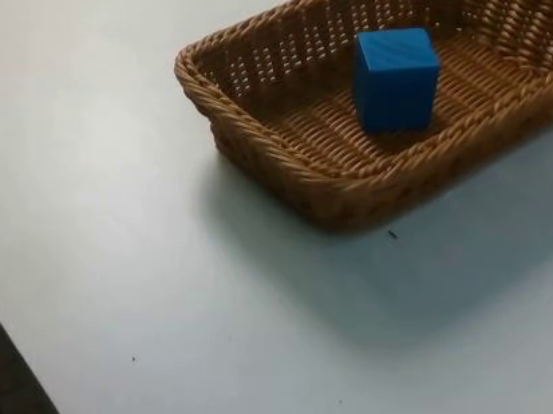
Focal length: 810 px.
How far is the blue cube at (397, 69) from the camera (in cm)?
57.3
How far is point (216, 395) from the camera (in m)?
0.46
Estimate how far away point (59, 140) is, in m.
0.62
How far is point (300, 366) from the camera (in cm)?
47.3
